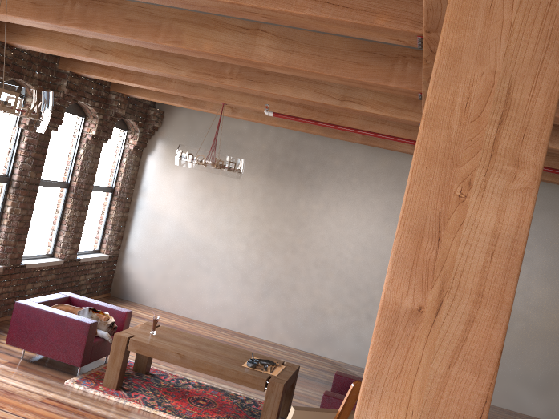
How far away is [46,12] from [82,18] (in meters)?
0.30

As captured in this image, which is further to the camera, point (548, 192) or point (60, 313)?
point (548, 192)

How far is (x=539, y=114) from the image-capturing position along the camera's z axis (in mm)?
1665

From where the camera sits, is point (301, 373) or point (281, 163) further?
point (281, 163)

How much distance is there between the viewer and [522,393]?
1032 cm

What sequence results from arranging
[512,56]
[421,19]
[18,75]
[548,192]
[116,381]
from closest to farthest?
1. [512,56]
2. [421,19]
3. [116,381]
4. [18,75]
5. [548,192]

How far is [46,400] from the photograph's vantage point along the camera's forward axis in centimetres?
636

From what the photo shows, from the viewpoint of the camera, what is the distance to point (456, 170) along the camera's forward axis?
1700 millimetres

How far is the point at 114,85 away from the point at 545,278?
21.8ft

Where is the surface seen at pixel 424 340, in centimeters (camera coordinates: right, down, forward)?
(34, 31, 171)

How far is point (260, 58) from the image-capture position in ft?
15.8

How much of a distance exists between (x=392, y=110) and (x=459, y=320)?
457 centimetres

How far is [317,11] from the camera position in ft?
10.7

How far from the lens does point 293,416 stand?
8.38 ft

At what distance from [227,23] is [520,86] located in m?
3.47

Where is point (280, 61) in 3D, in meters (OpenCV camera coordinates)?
(0.01, -1.01, 4.79)

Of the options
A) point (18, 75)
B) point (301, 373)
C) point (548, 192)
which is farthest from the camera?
point (548, 192)

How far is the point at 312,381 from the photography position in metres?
9.25

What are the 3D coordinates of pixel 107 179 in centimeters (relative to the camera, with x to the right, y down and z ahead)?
(-267, -47, 1091)

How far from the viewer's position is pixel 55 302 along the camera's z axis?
7.66m

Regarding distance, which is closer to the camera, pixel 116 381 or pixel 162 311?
pixel 116 381

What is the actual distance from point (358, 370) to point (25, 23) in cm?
710

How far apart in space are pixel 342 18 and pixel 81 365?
5.02 meters
